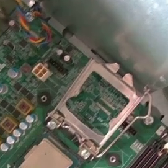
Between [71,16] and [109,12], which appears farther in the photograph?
[71,16]

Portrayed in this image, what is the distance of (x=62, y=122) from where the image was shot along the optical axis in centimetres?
19.9

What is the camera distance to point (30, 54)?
0.706ft

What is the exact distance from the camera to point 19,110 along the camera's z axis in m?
0.203

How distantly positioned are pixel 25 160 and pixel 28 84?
63 millimetres

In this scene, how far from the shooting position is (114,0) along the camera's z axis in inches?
3.94

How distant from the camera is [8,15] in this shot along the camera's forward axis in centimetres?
21.6

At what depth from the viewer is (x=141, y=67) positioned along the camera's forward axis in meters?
0.148

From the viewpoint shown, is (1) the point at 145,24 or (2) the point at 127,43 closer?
(1) the point at 145,24

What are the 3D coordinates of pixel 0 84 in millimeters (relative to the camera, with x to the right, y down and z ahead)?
(-68, 0, 211)

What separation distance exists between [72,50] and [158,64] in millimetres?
105

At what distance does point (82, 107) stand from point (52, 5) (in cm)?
8.3

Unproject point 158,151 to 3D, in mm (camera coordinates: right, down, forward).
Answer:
(60, 54, 189)

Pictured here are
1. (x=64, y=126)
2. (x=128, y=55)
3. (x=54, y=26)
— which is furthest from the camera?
(x=54, y=26)

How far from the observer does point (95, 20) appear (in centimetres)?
14.1

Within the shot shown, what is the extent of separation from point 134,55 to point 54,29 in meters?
0.098

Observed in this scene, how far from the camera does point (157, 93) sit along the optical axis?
0.694 feet
